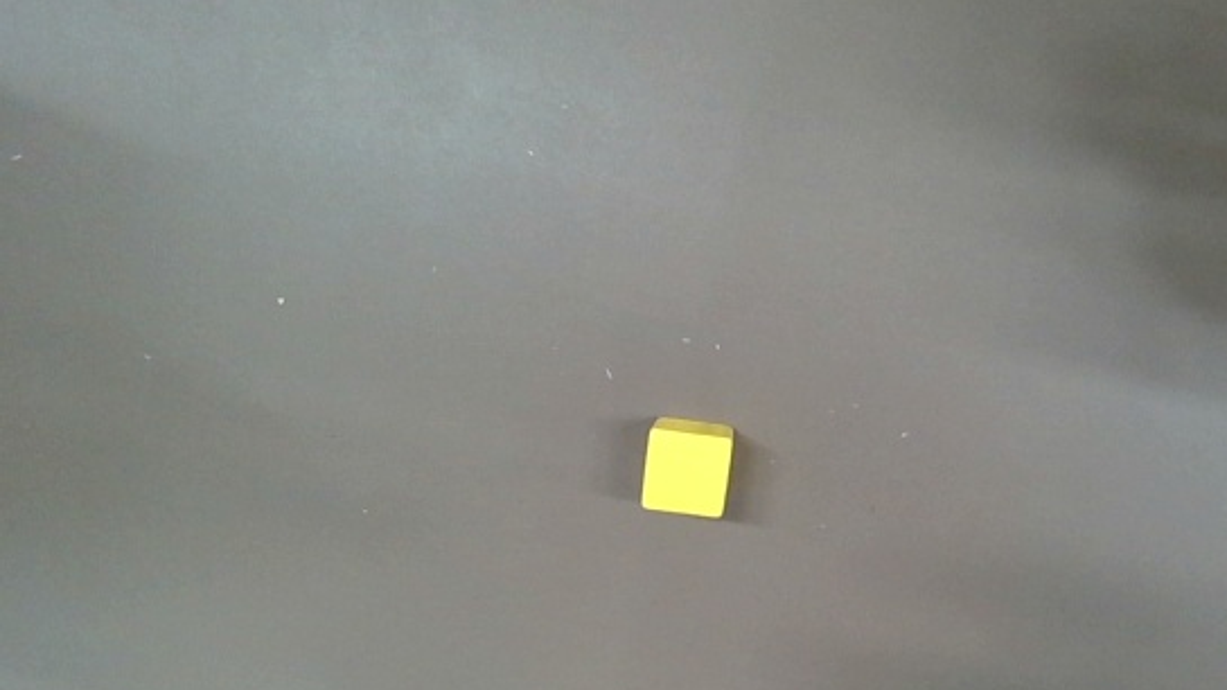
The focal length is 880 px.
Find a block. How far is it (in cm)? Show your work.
Pixel: (689, 470)
Opposite edges: (643, 462), (732, 473)
Size in pixels = √((732 - 643)² + (473 - 462)²) = 90 px
Actual size ≈ 5.4 cm
Distance = focal length · actual size / size in pixels = 880 · 5.4 / 90 = 52.8 cm
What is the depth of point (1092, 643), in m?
0.58
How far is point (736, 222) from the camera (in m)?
0.54
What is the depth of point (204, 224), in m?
0.56
